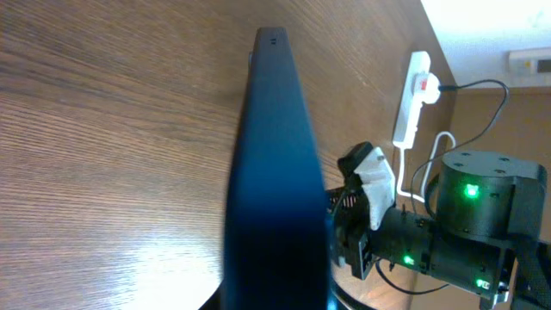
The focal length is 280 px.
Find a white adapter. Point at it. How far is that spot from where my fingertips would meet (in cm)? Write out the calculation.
Where the fingertips would meet: pixel (273, 254), depth ≈ 9.5 cm
White adapter: pixel (422, 91), depth ≈ 55.3 cm
Forward = object depth − fingertip depth = 55.3 − 9.5 = 45.8 cm
Right of the fingertips ≈ 29.2 cm
Down from the fingertips ≈ -16.1 cm
Distance = √(forward² + right² + down²) = √(45.8² + 29.2² + (-16.1)²) = 56.7 cm
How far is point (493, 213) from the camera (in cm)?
22.0
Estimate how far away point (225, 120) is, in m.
0.27
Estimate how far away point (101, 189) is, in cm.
20.2
